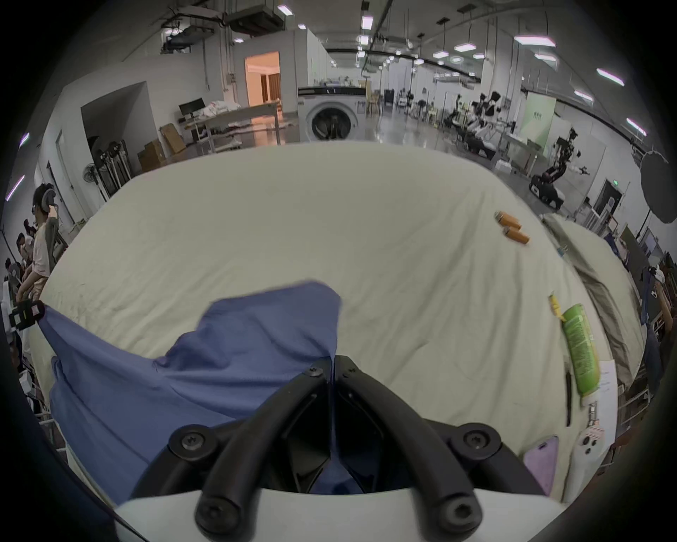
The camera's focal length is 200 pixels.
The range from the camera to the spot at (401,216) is 357 mm.
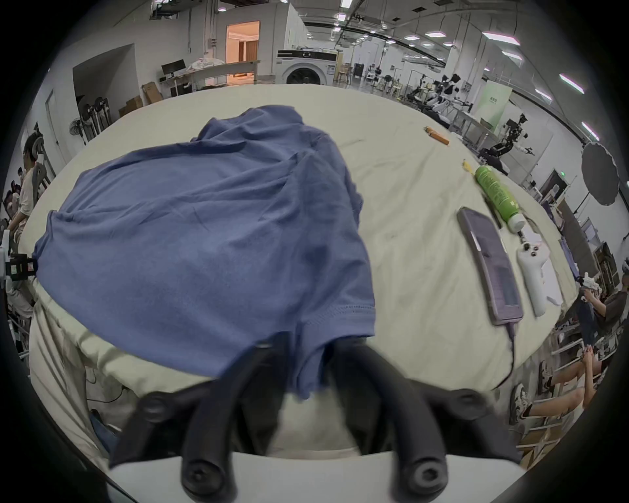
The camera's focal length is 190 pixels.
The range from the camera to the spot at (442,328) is 128 mm.
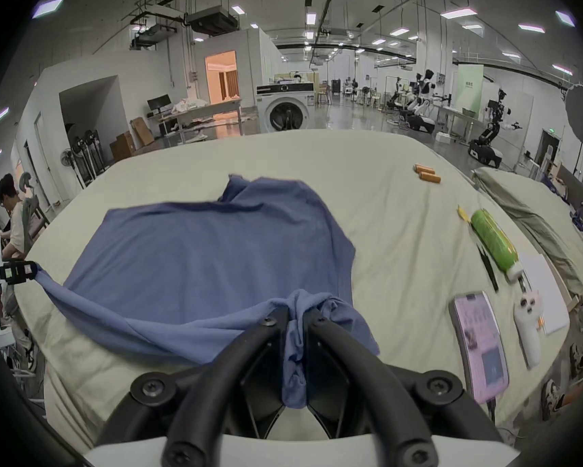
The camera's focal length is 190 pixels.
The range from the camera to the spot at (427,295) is 229 mm.
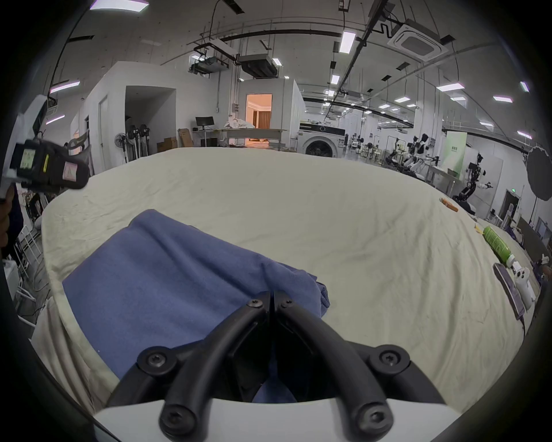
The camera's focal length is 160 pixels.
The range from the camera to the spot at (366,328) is 109 mm.
